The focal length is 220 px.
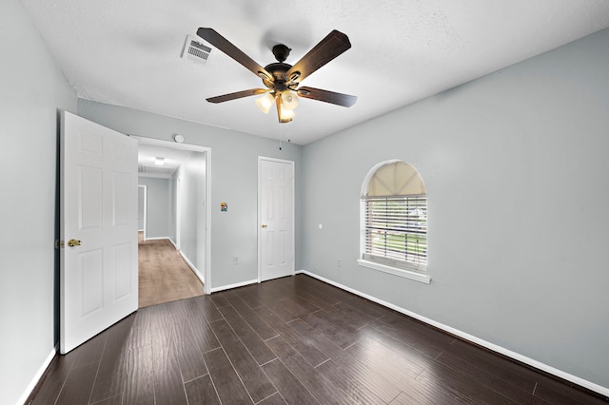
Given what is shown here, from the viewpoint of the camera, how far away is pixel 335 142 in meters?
3.80

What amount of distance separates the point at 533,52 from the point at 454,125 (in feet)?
2.42

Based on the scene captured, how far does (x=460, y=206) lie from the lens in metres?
2.32

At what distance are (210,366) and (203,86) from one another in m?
2.65

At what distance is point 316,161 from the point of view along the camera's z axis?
165 inches

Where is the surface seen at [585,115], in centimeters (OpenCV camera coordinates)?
(210, -65, 166)

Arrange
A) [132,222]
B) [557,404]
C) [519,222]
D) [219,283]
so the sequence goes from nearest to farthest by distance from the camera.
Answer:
[557,404] < [519,222] < [132,222] < [219,283]

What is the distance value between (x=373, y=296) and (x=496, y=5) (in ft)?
10.1

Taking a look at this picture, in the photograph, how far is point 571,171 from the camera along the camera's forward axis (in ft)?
5.62

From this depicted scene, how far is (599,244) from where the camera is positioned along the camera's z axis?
161 cm

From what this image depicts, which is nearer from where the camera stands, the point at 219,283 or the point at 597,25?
the point at 597,25

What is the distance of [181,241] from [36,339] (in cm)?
469

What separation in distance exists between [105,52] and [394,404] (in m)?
3.49

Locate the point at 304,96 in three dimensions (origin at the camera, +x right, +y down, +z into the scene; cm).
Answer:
(0, -89, 185)

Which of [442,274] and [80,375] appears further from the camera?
[442,274]

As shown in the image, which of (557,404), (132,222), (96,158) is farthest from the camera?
(132,222)

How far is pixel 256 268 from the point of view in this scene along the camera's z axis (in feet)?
12.8

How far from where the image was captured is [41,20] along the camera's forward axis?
1.52 m

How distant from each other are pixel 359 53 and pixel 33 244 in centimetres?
289

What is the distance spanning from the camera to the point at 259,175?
3945mm

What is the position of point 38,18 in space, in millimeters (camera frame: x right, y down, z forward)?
(-1803, -1248, 1506)

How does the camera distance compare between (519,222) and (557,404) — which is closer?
(557,404)

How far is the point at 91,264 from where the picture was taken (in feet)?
7.43
